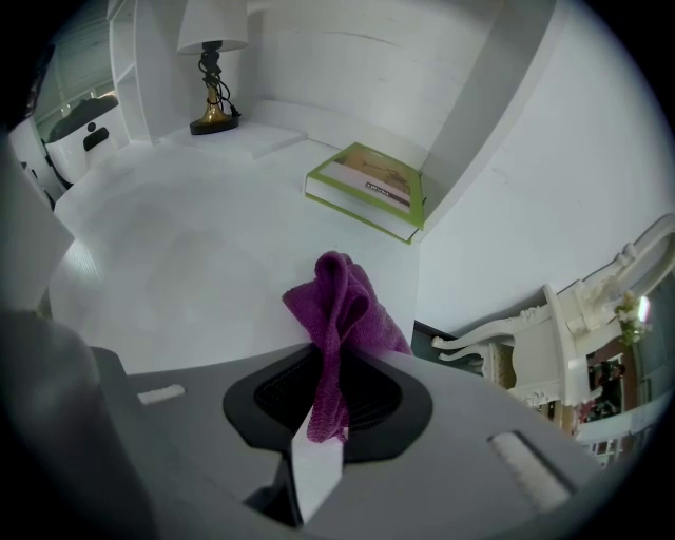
Q: Could you figure out which of the purple cloth and point column 452, row 360 is farther away? Write n/a for anything that's not in the picture.
A: point column 452, row 360
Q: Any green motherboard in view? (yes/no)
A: no
